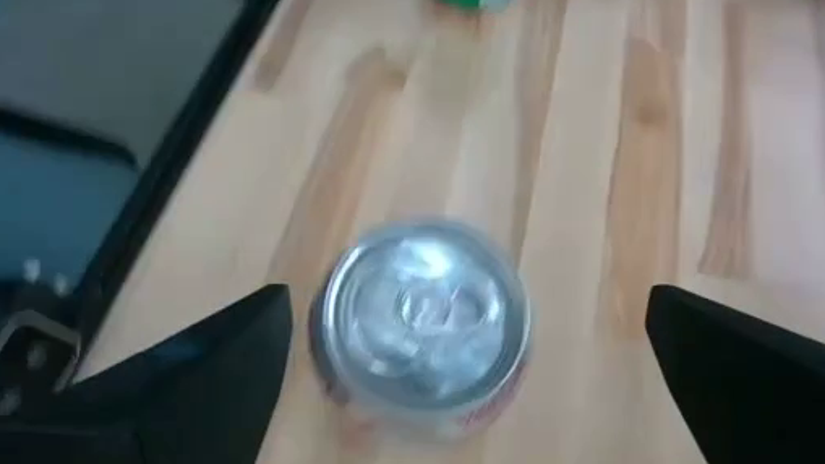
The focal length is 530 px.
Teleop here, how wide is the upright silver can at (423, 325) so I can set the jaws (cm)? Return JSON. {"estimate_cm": 5.7}
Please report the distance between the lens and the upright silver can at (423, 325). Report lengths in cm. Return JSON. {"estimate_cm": 13.8}
